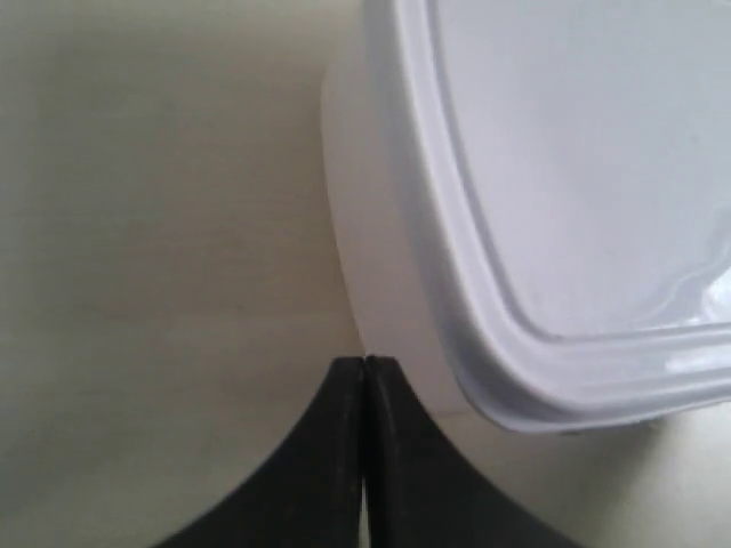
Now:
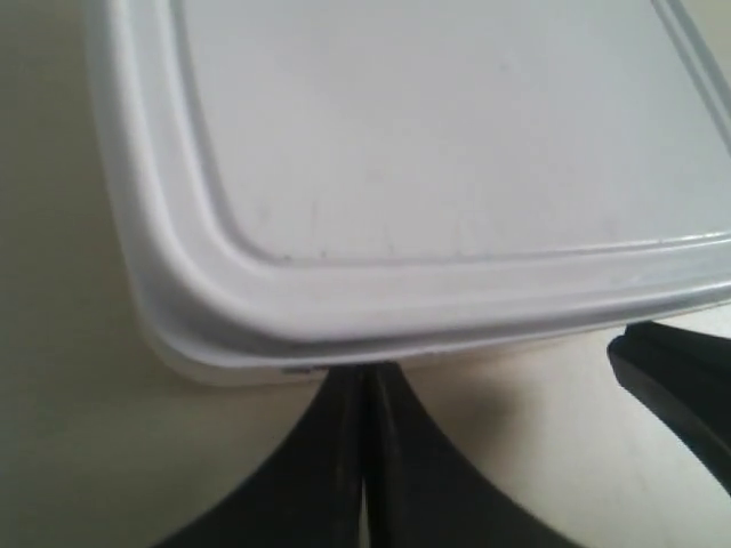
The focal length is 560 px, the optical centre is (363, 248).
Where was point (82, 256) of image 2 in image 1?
[263, 55]
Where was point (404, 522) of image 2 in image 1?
on the gripper
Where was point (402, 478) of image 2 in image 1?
on the gripper
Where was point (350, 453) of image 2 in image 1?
on the gripper
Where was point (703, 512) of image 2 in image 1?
out of view
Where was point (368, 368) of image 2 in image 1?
on the gripper
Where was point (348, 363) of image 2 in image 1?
on the gripper
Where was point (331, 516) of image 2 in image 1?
on the gripper
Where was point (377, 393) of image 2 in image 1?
on the gripper
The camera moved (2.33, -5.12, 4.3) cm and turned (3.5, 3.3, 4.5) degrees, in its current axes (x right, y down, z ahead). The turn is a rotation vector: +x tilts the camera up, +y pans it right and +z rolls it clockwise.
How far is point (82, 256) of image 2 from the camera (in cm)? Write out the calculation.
In image 1: (263, 55)
Lens distortion: small
Without the rotation = (263, 55) rotated by (-3.5, -3.3, -4.5) degrees = (218, 100)
Parallax in y = 100 - 256 = -156 px
Pixels from centre = 100 - 248 = -148 px
Depth = (focal length * move down - pixels from centre * move ahead) / parallax = (560 * (-5.12) - (-148) * 4.3) / (-156) = (-2867.2 - (-636.4)) / (-156) = -2230.8 / (-156) = 14.3 cm
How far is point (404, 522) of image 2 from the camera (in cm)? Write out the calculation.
In image 1: it moves with the camera, so can't triangulate
Depth by eye ≈ 6.3 cm
